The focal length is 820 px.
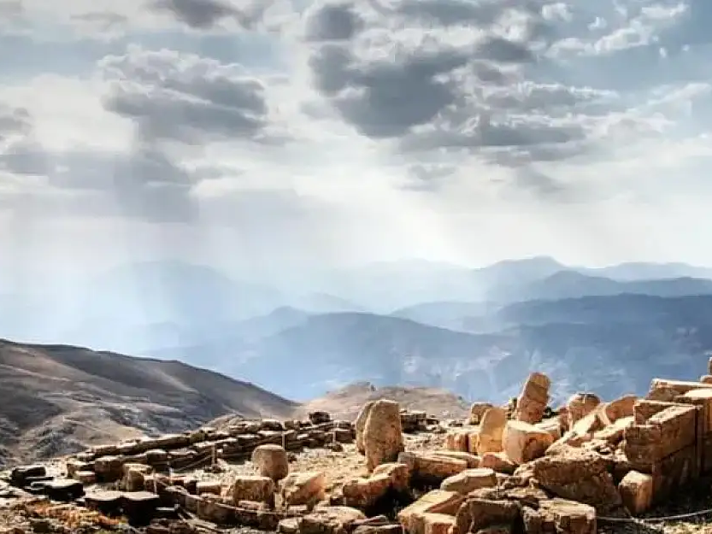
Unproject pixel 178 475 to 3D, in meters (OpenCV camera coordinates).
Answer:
(-4.42, 5.20, 20.63)

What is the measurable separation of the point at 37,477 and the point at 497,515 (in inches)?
480

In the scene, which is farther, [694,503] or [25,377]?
[25,377]

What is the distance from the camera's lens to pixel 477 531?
12.0 metres

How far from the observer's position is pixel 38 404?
4882 centimetres

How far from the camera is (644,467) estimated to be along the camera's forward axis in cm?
1352

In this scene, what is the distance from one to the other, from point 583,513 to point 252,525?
283 inches

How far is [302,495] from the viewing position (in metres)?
17.1

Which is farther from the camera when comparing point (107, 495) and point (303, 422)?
point (303, 422)

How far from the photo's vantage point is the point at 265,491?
17.3 metres

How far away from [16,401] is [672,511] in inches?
1724

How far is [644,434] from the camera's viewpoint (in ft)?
44.5

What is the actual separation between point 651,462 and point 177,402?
54.1 m

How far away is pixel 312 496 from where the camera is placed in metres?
17.3

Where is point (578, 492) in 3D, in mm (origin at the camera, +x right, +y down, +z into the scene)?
(3574, 3629, 13000)

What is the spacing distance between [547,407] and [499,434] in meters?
5.09

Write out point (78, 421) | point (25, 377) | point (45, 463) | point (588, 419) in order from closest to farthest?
point (588, 419), point (45, 463), point (78, 421), point (25, 377)

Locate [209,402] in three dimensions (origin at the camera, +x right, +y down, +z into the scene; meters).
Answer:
(-12.06, 11.25, 68.34)

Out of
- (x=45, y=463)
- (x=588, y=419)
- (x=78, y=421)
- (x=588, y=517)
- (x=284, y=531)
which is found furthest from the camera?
(x=78, y=421)

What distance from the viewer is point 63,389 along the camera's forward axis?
54251 millimetres

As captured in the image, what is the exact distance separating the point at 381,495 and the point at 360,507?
1.89 feet

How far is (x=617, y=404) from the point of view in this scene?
18.3 m

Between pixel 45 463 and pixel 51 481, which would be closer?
pixel 51 481
